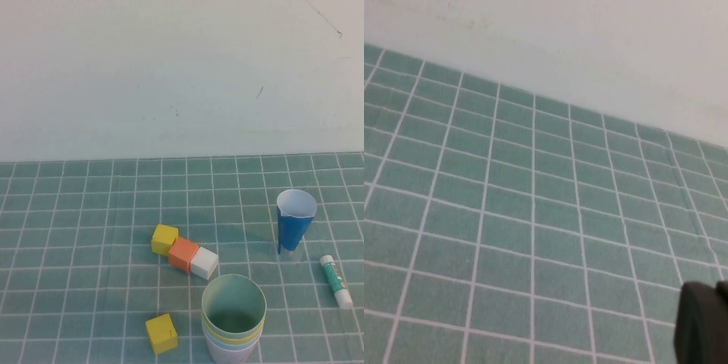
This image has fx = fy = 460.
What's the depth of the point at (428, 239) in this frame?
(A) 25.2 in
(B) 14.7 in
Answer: (B)
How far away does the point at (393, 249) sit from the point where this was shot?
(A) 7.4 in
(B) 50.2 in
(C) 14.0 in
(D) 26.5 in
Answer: (C)
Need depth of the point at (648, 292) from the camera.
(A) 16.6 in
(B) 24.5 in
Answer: (A)
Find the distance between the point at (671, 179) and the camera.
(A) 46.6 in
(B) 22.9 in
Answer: (B)
